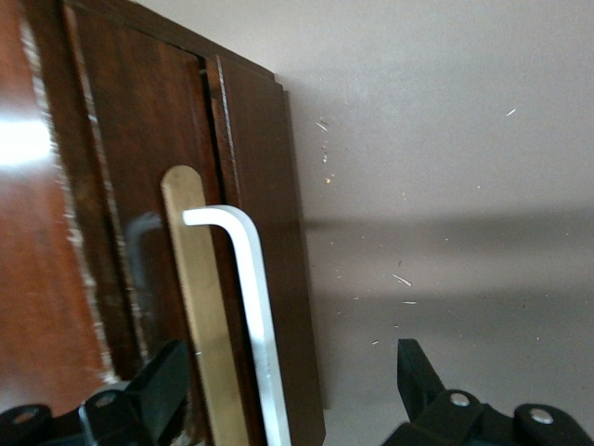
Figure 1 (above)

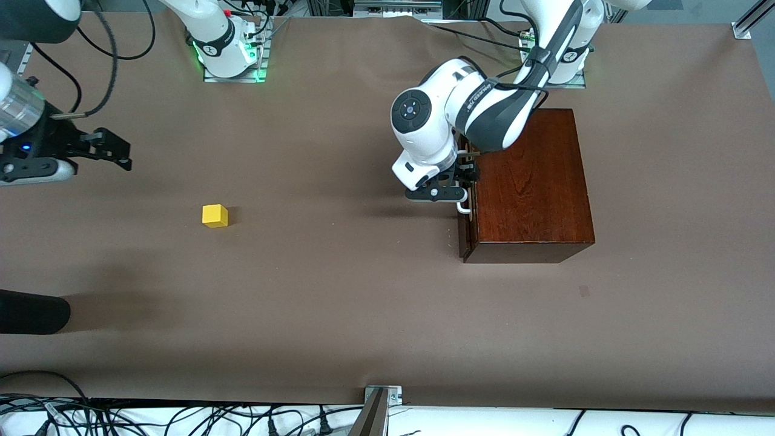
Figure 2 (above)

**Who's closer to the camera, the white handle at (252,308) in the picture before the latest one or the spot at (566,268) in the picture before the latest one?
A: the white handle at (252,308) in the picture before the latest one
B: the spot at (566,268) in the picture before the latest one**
A

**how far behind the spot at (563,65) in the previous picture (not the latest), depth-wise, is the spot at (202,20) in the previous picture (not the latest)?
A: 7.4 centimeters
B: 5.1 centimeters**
A

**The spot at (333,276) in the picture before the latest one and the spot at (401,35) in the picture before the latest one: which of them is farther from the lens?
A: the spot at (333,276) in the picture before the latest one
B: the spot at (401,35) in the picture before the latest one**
A

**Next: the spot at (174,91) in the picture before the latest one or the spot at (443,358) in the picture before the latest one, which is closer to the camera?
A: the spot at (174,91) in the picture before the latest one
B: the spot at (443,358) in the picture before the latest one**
A

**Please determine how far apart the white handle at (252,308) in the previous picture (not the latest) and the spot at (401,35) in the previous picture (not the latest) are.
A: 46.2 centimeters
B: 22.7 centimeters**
B

